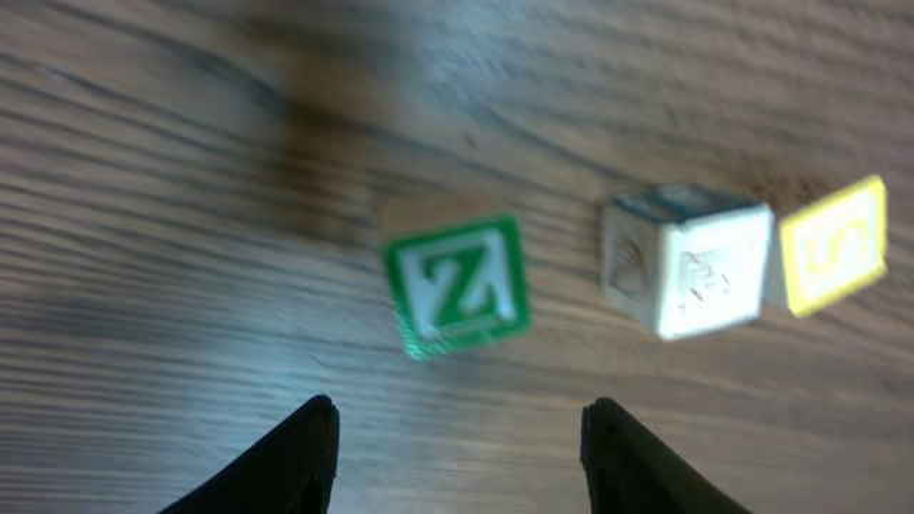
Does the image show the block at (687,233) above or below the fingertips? The block at (687,233) appears above the fingertips in the image.
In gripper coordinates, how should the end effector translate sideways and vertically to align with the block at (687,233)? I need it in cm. To center the block at (687,233) on the tool axis, the gripper moves 5.4 cm to the right and 3.0 cm up.
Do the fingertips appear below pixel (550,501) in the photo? No.
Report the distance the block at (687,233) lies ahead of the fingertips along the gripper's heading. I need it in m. Looks like 0.029 m.
